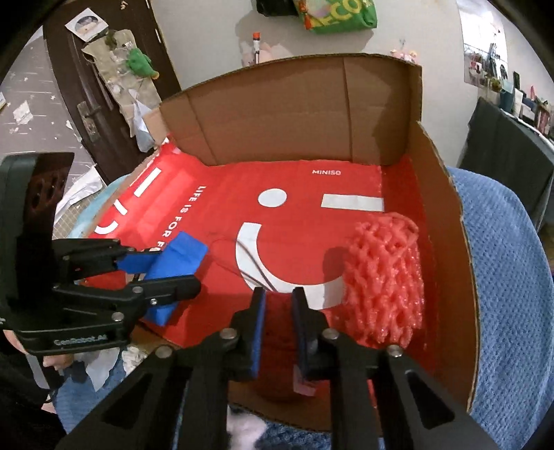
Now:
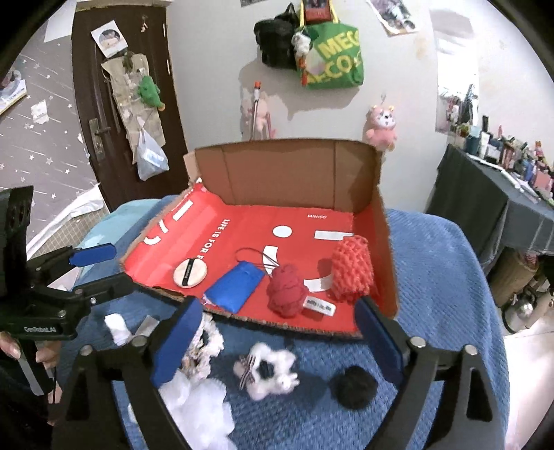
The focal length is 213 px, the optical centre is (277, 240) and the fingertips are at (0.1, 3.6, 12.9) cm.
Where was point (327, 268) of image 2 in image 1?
[336, 265]
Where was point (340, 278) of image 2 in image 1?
[357, 308]
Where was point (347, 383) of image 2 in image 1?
out of view
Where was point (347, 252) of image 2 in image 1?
[374, 252]
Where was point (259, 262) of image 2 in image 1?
[230, 248]
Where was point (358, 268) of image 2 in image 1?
[396, 292]
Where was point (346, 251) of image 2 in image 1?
[372, 251]
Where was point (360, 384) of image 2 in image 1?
out of view
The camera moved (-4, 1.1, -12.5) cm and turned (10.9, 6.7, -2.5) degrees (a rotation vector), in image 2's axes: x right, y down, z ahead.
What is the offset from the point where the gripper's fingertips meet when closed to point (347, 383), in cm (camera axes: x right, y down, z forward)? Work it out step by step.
Match in image 1: out of view, so can't triangulate
Estimated depth ≈ 14.8 cm
Right of the camera ≈ 6.1 cm
Down from the camera ≈ 12.5 cm
Offset = (right, down, depth) - fingertips = (6.1, 12.5, 14.8) - (0.1, 3.6, 12.9) = (6.0, 8.9, 1.9) cm
Between the fingers? no
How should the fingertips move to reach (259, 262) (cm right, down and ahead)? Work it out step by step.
Match in image 1: (230, 248)
Lens distortion: small
Corrected for the turn = (230, 248) rotated by (-10.9, -6.7, 2.5) degrees = (200, 288)
Disparity in x = 200 - 259 = -59 px
Pixels from centre = 200 - 277 = -77 px
Depth = (focal length · move right - pixels from centre · move ahead) / disparity = (213 · (-4) - (-77) · (-12.5)) / (-59) = (-852 - 962.5) / (-59) = -1814.5 / (-59) = 30.8 cm
Right of the camera = (x - centre x) · depth / focal length = (259 - 277) · 30.8 / 213 = -2.6 cm
Down from the camera = (y - centre y) · depth / focal length = (262 - 240) · 30.8 / 213 = 3.2 cm
Offset = (right, down, depth) - fingertips = (-2.6, 3.2, 30.8) - (0.1, 3.6, 12.9) = (-2.7, -0.4, 17.9) cm
Between the fingers? no
